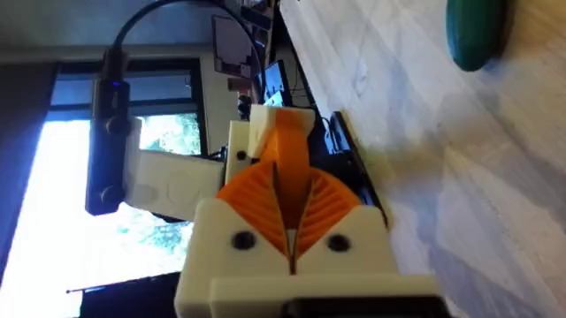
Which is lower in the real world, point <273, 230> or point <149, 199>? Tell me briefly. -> Point <273, 230> is lower.
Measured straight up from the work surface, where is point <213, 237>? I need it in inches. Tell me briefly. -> Its height is 8.0 in.
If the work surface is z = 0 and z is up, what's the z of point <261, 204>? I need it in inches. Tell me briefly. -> It's 7.3 in up.
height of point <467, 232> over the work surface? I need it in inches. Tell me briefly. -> It's 0.0 in up.
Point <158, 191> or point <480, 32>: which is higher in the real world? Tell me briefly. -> Point <158, 191> is higher.
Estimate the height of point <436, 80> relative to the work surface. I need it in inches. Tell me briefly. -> It's 0.0 in up.
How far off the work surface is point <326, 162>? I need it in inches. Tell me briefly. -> Its height is 1.7 in.
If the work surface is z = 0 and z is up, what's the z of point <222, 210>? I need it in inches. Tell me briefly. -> Its height is 7.9 in.
